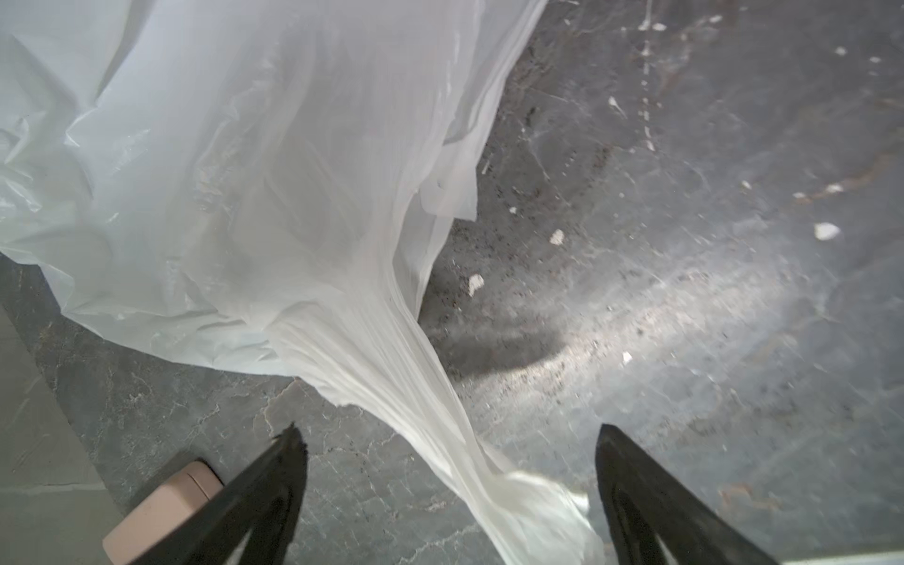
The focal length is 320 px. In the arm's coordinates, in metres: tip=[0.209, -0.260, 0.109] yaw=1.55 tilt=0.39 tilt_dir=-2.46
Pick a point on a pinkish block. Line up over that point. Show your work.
Pinkish block: at (162, 509)
Where the gripper would land: (494, 328)
Error right in the image ≈ -0.279 m
Error up in the image ≈ -0.172 m
Image right, in the arm's axes = (cos(yaw), sin(yaw)) = (cos(1.55), sin(1.55)) = (0.021, 1.000)
Image up, in the arm's axes = (-sin(yaw), cos(yaw)) = (-1.000, 0.021)
Move = error right × image right + error up × image up = -0.279 × (0.021, 1.000) + (-0.172) × (-1.000, 0.021) = (0.166, -0.283) m
Goal = tip + move = (0.209, -0.260) + (0.166, -0.283) = (0.375, -0.543) m
Distance to move = √(0.166² + (-0.283)²) = 0.328 m
Lined up already (within 0.02 m)? 0.328 ≥ 0.02, so no
